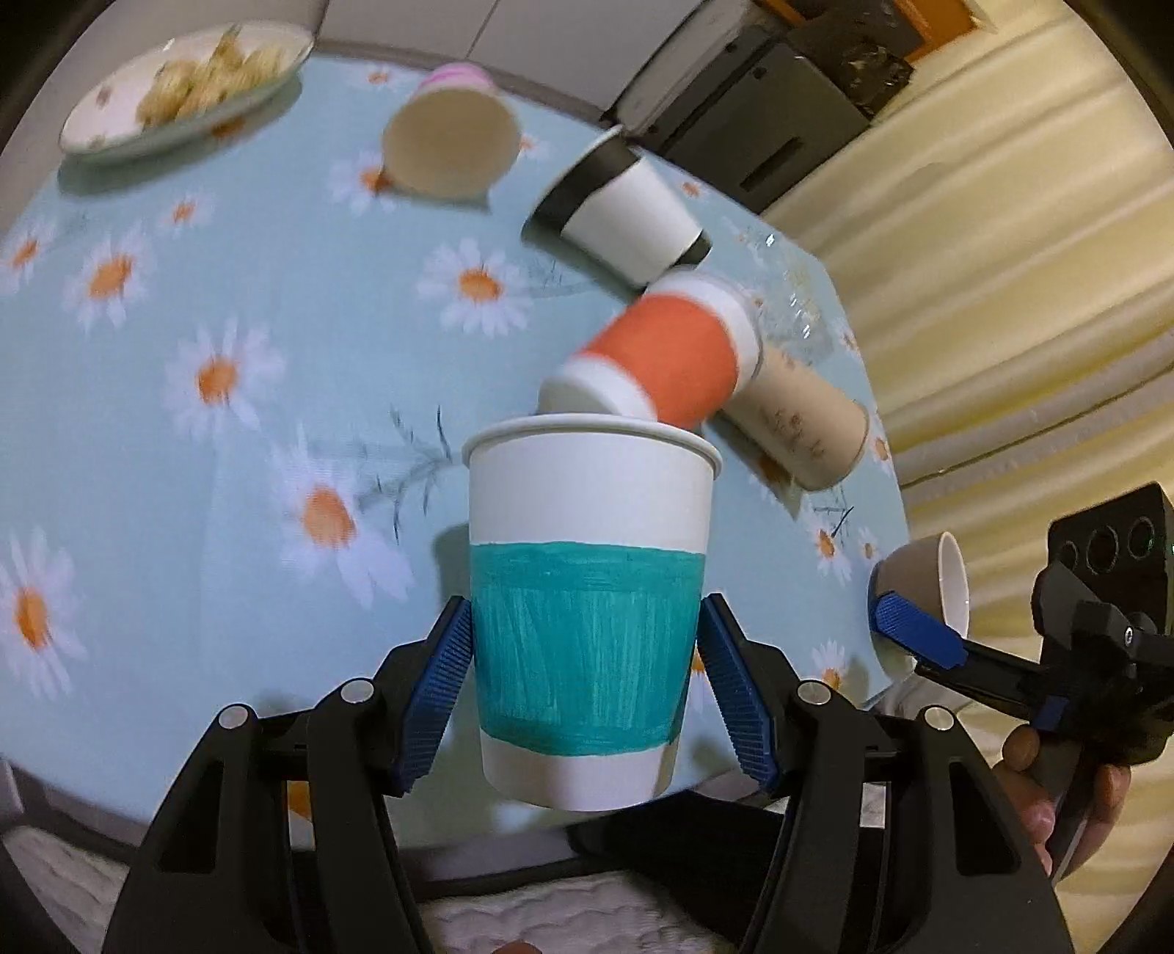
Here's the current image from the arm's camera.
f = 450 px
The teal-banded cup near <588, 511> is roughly 5.5 cm across.
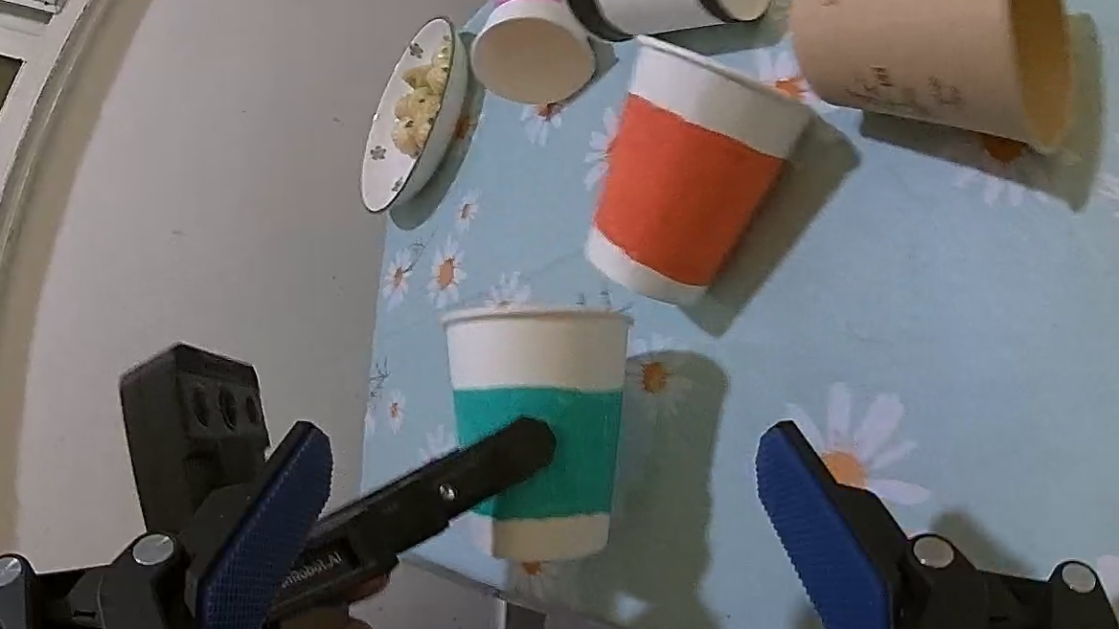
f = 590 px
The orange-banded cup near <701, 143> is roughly 6.0 cm across.
